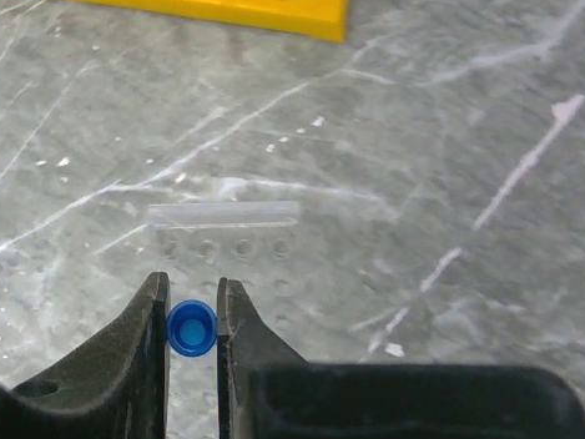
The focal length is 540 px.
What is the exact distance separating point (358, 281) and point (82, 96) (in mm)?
186

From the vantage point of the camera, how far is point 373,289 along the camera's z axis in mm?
290

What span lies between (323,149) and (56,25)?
0.175 m

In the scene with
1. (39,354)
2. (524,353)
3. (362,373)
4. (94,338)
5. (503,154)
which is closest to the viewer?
(362,373)

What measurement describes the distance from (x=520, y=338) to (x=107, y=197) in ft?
0.750

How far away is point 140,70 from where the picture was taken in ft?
1.004

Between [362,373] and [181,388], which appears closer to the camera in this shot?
[362,373]

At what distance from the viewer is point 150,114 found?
0.301 metres

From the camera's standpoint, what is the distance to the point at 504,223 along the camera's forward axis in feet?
0.994

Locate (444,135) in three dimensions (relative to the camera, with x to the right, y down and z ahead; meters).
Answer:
(0.082, -0.046, 0.311)

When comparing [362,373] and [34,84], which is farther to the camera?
[34,84]

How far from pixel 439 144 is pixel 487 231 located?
5.3 cm

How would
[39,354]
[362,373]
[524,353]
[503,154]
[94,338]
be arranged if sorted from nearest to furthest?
[362,373] < [94,338] < [39,354] < [524,353] < [503,154]

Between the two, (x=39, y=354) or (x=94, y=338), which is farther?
(x=39, y=354)

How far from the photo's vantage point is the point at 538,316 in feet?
0.964

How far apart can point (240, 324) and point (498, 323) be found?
0.220m

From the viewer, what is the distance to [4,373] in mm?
266

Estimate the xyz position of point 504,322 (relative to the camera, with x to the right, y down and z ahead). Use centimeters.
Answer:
(10.7, 5.3, 29.2)

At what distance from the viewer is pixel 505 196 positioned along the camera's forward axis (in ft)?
1.004

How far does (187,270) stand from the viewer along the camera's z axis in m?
0.284

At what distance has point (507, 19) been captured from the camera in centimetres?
32.8

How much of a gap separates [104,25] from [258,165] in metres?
0.126

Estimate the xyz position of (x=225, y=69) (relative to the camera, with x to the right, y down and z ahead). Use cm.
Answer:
(-4.0, -8.6, 31.0)
